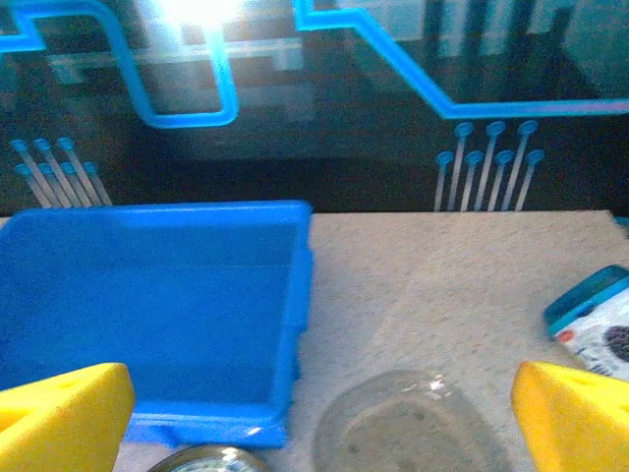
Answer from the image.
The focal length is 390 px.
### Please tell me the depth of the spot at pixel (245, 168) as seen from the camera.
53.2 cm

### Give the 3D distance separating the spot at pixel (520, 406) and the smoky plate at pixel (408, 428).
27.5 cm

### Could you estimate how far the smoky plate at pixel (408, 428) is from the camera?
33.4 cm

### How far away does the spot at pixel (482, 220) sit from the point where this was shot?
52.3 cm

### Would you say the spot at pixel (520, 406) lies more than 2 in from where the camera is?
yes

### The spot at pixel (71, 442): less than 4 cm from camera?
no

